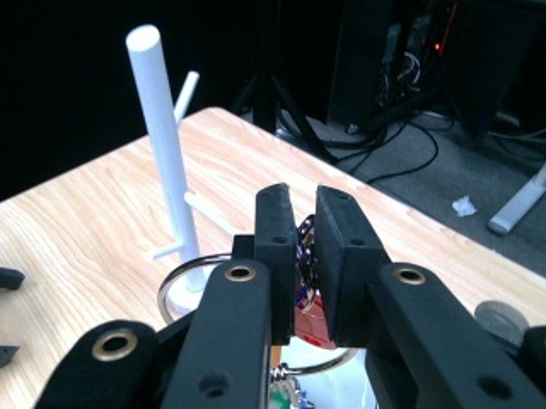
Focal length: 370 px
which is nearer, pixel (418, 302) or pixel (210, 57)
pixel (418, 302)
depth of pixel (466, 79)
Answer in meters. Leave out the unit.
1.62
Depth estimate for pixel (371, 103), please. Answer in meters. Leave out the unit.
1.57
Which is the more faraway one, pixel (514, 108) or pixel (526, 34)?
pixel (514, 108)
